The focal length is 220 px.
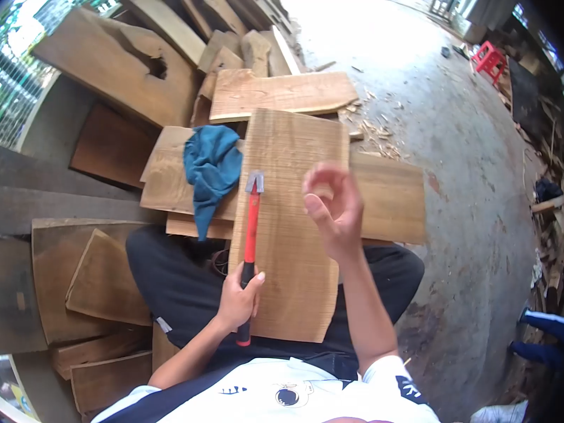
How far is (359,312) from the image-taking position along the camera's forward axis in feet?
1.018

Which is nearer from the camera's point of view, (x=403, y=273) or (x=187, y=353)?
(x=187, y=353)

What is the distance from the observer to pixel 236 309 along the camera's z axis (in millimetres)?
328

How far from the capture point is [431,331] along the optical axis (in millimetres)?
828

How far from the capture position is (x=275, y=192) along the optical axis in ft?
1.521

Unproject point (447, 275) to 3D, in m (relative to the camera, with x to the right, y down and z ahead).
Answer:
(0.915, 0.338, 0.894)

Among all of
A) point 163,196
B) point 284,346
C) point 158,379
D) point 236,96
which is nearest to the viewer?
point 158,379

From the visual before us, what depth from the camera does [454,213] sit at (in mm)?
971

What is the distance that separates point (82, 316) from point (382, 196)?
934 millimetres

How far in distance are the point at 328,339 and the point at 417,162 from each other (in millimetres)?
1069

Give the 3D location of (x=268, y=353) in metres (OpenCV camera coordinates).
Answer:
(-0.024, 0.301, 0.391)

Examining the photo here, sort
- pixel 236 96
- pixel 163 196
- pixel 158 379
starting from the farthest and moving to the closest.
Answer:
pixel 236 96
pixel 163 196
pixel 158 379

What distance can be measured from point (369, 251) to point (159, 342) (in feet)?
2.790

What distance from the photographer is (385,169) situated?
0.492m

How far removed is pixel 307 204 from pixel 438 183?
1.178 meters

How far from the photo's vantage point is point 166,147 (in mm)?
510

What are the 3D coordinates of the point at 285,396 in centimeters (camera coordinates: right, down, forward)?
(1.1, 24.4, 21.1)

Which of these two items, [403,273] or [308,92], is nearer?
[403,273]

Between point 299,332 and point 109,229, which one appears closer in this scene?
point 299,332

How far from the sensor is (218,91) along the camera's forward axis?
2.328 ft

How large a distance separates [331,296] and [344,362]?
0.164m

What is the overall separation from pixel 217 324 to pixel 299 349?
7.74 inches

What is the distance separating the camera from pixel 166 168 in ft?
1.620
